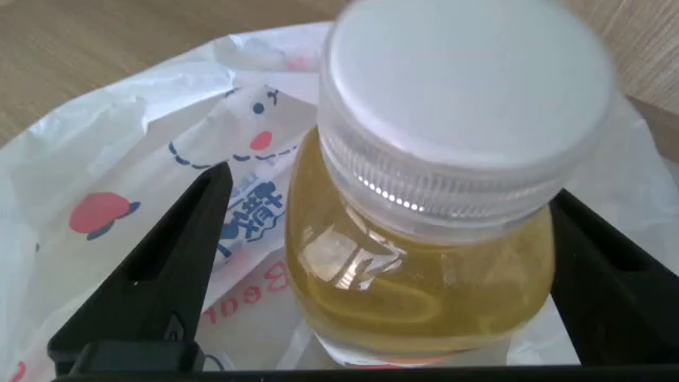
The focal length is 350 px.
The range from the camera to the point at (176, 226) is 8.7 cm.
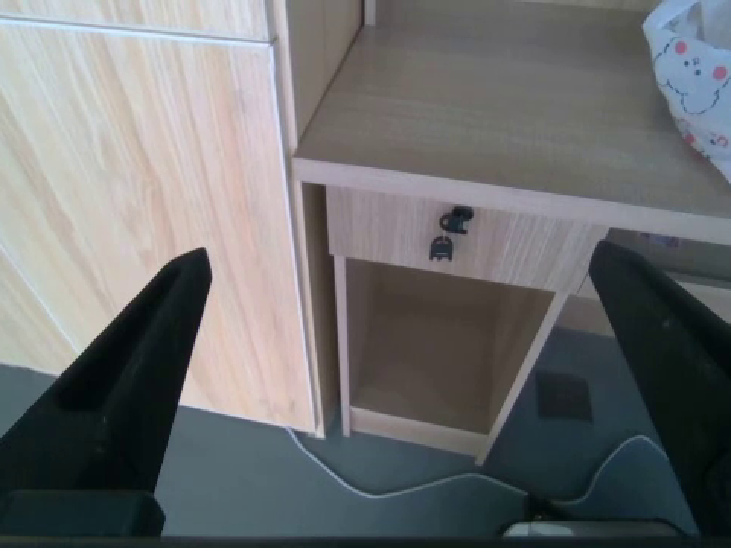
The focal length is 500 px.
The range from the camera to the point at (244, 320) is 73.0 cm.
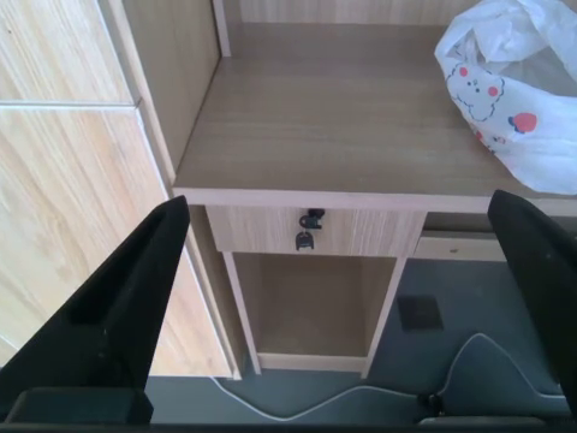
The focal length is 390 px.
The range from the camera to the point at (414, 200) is 47.1 cm.
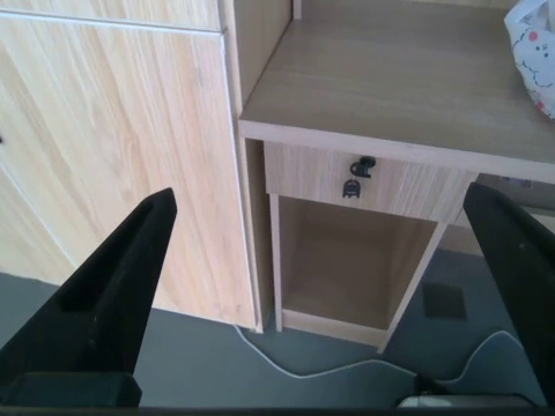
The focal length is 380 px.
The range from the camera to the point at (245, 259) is 74.4 cm.
